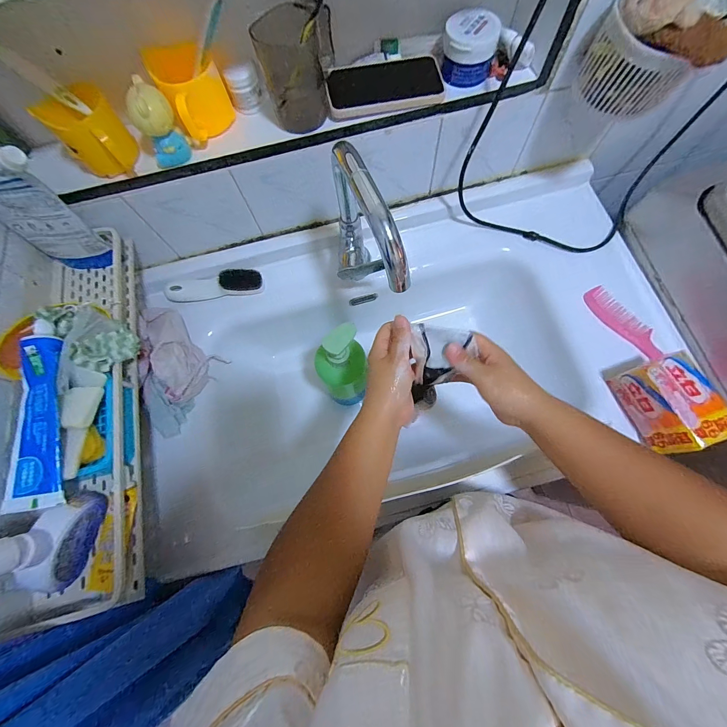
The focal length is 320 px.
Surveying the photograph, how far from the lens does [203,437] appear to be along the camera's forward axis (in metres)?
0.52

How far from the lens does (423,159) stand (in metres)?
0.50

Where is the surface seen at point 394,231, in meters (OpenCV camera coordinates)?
(0.030, -0.126, 0.306)

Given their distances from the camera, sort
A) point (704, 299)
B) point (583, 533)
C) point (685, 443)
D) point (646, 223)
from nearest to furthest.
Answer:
point (583, 533), point (685, 443), point (704, 299), point (646, 223)

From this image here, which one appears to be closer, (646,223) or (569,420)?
(569,420)

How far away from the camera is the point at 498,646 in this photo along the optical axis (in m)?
0.18

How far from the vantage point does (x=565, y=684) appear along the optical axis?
148mm

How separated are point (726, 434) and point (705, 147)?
57.1 cm

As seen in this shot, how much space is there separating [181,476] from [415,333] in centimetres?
41.7

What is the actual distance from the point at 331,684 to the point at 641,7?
2.085 ft

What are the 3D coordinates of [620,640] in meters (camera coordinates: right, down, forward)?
(0.137, 0.148, 0.171)

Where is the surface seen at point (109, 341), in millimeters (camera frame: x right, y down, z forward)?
(-311, -27, 391)

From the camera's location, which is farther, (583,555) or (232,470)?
(232,470)

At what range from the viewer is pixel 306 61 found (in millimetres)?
370

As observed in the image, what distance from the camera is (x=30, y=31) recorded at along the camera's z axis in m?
0.35

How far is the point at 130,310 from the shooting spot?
46.3 cm

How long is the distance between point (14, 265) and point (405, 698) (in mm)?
619

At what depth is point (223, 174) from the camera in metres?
0.45

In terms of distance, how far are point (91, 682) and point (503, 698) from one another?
39.6 centimetres

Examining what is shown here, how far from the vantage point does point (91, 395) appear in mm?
381

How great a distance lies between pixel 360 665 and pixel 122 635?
33.1 centimetres

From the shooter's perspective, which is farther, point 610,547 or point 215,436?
point 215,436

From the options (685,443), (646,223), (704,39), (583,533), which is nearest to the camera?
(583,533)
